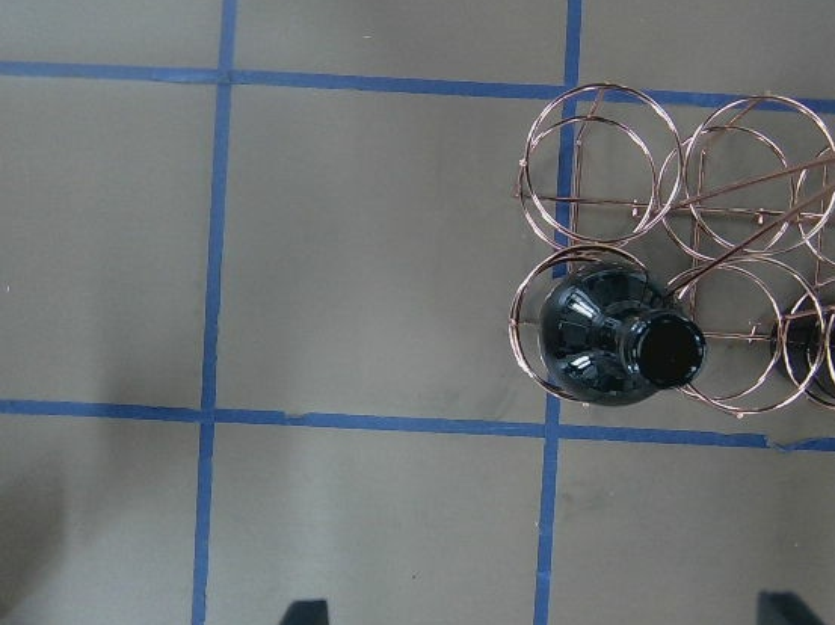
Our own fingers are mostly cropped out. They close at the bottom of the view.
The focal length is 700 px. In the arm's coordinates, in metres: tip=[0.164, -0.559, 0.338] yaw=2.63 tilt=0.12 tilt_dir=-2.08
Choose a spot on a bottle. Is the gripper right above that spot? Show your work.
Bottle: at (619, 344)
Spot straight below the gripper: (506, 449)
Offset right in the image ≈ 0.037 m
Offset up in the image ≈ 0.064 m
Image right, in the arm's axes = (cos(yaw), sin(yaw)) = (cos(2.63), sin(2.63)) = (-0.872, 0.490)
Image up, in the arm's axes = (-sin(yaw), cos(yaw)) = (-0.490, -0.872)
Move = offset right * image right + offset up * image up = 0.037 * (-0.872, 0.490) + 0.064 * (-0.490, -0.872) = (-0.064, -0.038) m
New position = tip + move = (0.164, -0.559) + (-0.064, -0.038) = (0.100, -0.597) m
Length of the move = sqrt((-0.064)^2 + (-0.038)^2) = 0.074 m
Lined up (within 0.02 m)? 0.074 >= 0.02, so no
